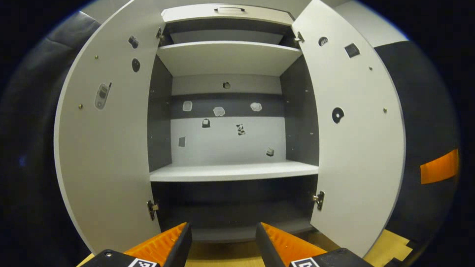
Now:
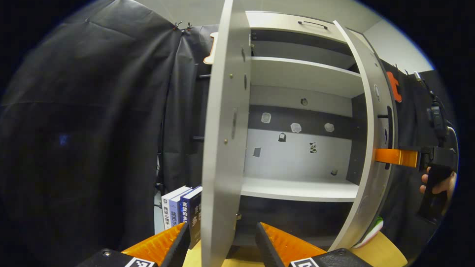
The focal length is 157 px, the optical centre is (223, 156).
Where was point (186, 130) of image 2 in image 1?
hidden
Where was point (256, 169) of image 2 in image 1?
[184, 158]
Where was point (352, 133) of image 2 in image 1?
[283, 110]
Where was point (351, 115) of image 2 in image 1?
[280, 92]
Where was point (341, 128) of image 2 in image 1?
[271, 107]
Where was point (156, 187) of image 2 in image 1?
hidden
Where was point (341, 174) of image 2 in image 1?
[279, 153]
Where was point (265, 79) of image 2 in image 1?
[183, 68]
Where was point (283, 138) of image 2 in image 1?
[207, 124]
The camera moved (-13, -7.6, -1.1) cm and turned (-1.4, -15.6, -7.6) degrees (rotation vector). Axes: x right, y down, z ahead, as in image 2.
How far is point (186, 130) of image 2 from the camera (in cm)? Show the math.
Match in image 1: hidden, so can't triangulate
Estimated depth ≈ 77.2 cm
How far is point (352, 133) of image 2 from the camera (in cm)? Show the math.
Match in image 1: (283, 110)
Lens distortion: too large to triangulate
Estimated depth ≈ 54.0 cm
